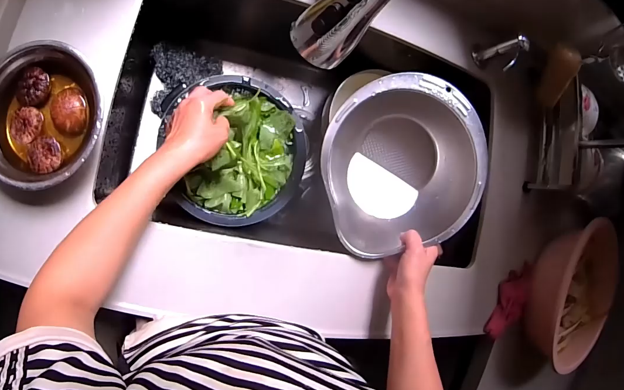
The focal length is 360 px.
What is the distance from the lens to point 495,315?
0.619m

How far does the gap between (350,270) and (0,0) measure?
23.74 inches

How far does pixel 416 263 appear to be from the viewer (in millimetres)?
463

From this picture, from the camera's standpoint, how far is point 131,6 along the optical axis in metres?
0.386

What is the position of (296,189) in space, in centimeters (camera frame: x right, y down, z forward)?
(-2.5, -1.0, 58.8)

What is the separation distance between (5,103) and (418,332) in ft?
1.982

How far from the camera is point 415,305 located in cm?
44.6

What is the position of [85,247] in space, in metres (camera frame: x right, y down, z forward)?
(-0.209, 0.052, 0.286)

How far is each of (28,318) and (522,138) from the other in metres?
0.825

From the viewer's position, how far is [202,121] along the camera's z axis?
395 mm

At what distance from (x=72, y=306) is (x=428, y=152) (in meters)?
0.543

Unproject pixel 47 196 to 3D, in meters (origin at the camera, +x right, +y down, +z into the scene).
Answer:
(-0.322, 0.004, 0.357)

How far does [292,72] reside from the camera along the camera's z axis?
0.754 meters

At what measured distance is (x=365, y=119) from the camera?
1.928 feet

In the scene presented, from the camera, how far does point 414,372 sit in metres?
0.409

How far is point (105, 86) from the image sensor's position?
1.254 feet

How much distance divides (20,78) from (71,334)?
32.7cm
